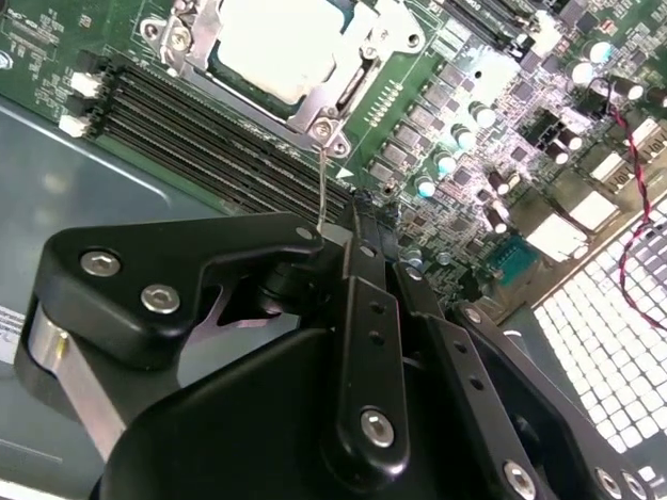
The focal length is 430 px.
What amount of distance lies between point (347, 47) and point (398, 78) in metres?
0.027

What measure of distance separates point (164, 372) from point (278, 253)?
39mm

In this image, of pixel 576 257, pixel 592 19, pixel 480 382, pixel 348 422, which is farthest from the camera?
pixel 576 257

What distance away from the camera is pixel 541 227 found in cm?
18.9

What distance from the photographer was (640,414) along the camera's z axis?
0.142 m

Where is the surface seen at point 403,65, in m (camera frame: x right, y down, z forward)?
(0.030, -0.079, 0.180)

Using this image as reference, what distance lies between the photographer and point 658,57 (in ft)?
0.578

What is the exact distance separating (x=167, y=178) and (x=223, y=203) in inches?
1.17

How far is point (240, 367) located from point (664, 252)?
17.0cm

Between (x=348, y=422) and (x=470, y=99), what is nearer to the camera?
(x=348, y=422)

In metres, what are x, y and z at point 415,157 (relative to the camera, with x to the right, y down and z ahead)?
(0.039, -0.044, 0.202)

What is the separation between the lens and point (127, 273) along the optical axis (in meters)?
0.073

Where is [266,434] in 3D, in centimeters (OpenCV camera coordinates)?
(-1.0, 2.7, 6.2)

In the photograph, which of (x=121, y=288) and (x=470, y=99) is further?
(x=470, y=99)

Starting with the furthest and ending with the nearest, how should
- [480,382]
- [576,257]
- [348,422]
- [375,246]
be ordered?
[576,257]
[375,246]
[480,382]
[348,422]

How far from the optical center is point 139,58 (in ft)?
0.595

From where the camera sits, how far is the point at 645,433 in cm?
13.8

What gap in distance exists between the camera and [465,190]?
211 millimetres

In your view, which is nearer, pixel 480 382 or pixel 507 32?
pixel 480 382

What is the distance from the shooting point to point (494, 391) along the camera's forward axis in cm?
8.3

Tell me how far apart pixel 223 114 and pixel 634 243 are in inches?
7.30

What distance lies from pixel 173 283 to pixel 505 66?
168 millimetres

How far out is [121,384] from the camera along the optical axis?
0.219ft
